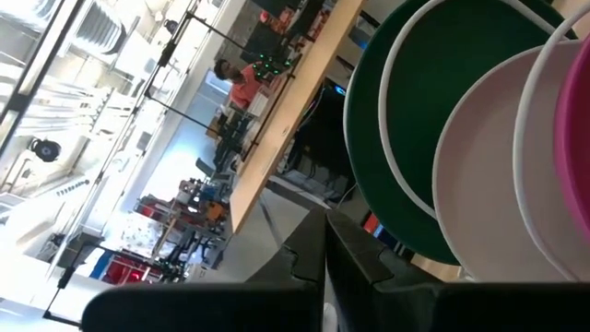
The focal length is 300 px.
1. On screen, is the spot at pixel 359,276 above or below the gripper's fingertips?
Below.
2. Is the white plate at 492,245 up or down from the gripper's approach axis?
Down.
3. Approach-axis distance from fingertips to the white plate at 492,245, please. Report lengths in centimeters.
About 8.8 cm.
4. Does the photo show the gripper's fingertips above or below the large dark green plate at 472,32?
Below.
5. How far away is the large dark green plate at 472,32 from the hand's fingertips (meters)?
About 0.222 m.
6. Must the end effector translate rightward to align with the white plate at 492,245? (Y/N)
Y.
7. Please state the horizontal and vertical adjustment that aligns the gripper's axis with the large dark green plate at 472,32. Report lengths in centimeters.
12.9 cm to the right, 7.7 cm up.
